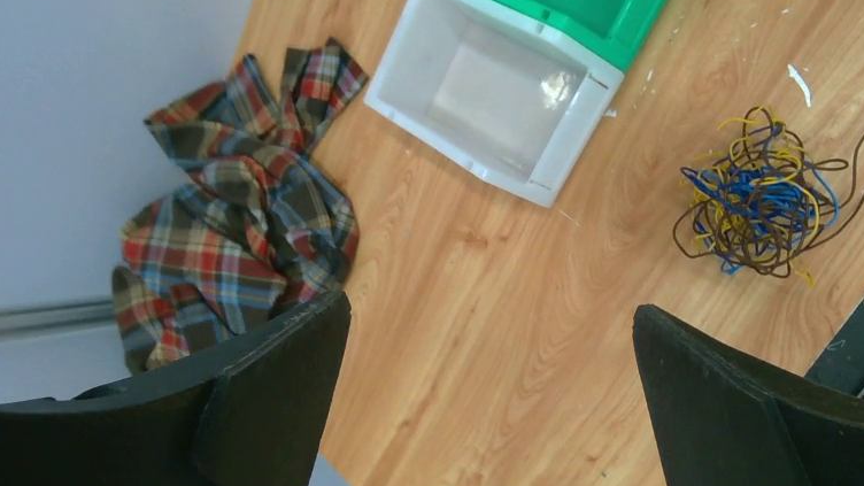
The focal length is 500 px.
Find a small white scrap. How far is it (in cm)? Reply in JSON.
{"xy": [792, 71], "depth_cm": 35.4}
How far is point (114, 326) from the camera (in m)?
0.655
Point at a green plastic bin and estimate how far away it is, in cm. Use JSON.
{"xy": [599, 0], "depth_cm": 41.3}
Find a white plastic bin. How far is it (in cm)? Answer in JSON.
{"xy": [494, 89], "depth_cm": 46.1}
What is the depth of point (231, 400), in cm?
8.3
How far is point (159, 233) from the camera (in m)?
0.577
